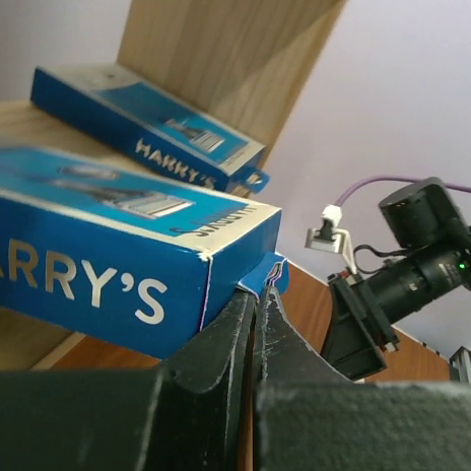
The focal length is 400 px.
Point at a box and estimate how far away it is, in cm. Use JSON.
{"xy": [107, 101], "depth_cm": 33.8}
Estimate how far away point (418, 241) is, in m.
0.41
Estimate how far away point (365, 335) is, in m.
0.39
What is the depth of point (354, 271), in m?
0.42
